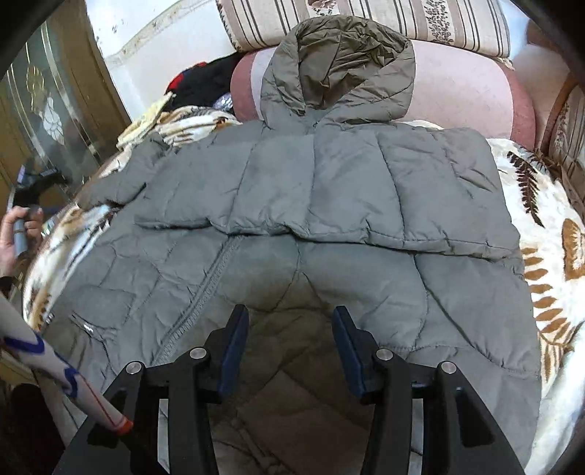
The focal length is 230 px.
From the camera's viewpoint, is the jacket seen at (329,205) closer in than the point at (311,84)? Yes
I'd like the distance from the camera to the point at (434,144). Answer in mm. About 185 mm
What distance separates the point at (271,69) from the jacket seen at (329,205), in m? About 0.341 m
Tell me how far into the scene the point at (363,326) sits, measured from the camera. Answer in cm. About 12.3 cm
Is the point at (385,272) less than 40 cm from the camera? Yes
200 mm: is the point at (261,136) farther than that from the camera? Yes
